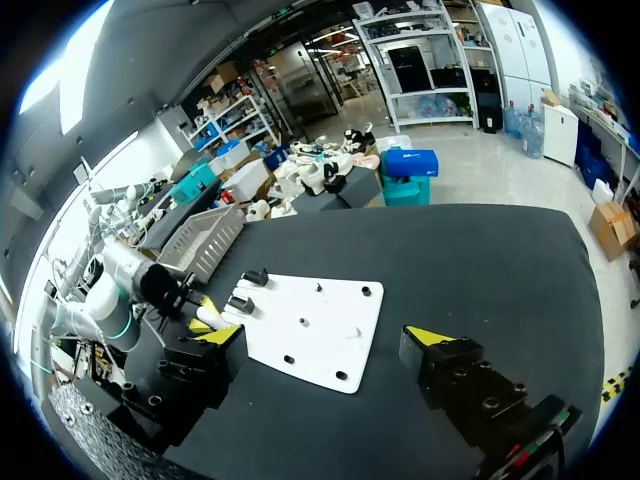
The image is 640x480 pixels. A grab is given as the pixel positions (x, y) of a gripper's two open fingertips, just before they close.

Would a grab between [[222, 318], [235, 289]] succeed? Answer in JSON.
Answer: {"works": false, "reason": "misses"}

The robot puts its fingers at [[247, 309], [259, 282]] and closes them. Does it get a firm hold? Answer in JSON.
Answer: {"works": false, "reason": "finger_hits_object"}

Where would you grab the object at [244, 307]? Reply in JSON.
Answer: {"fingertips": [[237, 320], [251, 294]]}

